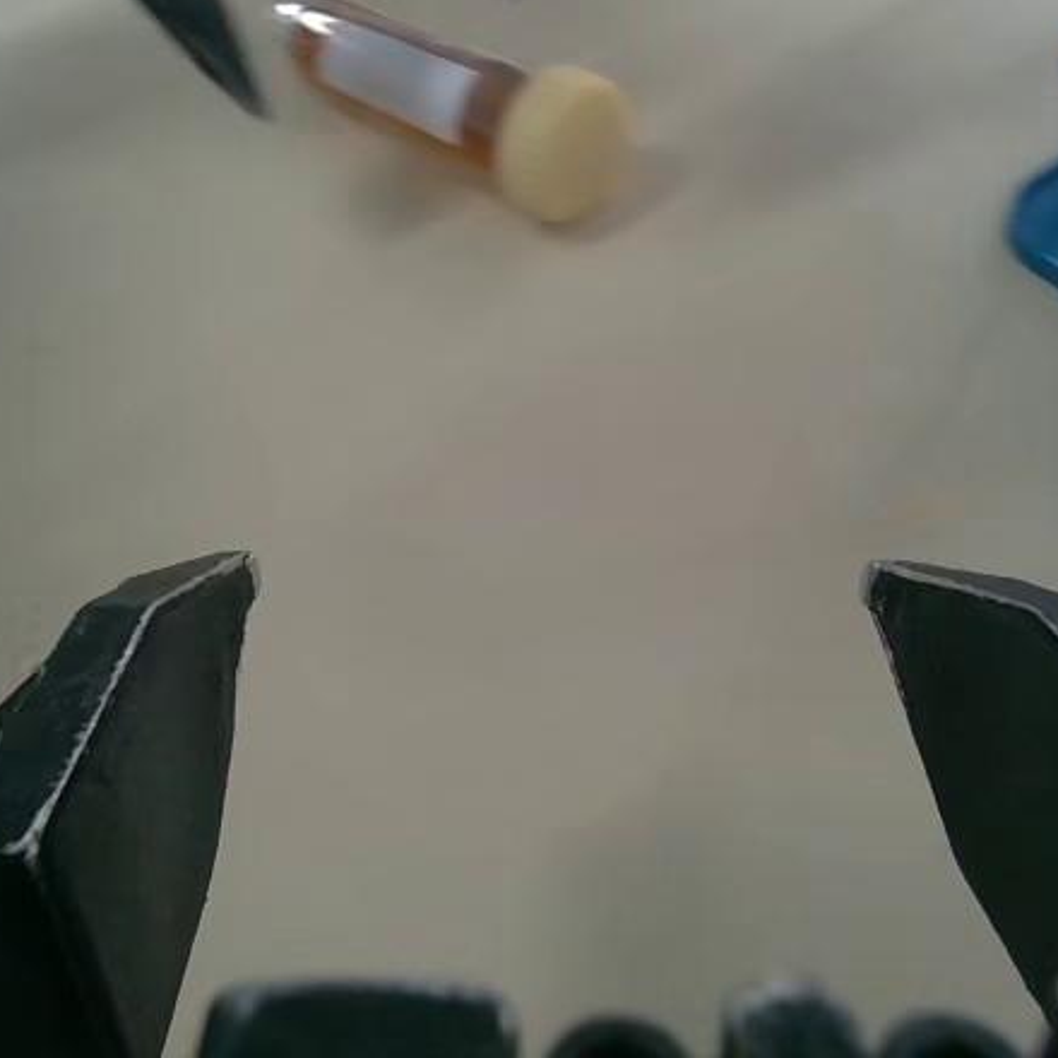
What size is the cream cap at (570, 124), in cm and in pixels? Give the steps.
Actual size ≈ 3.4 cm
Opposite edges: (540, 217), (588, 73)
Size in pixels = √((588 − 540)² + (217 − 73)²) = 152 px
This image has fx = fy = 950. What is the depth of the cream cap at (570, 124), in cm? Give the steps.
Depth = focal length × actual size / size in pixels = 950 × 3.4 / 152 = 21.2 cm
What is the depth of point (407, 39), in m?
0.240
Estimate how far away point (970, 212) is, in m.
0.215
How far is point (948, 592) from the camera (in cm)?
8.7
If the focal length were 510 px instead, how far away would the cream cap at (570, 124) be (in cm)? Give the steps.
Depth = focal length × actual size / size in pixels = 510 × 3.4 / 152 = 11.4 cm
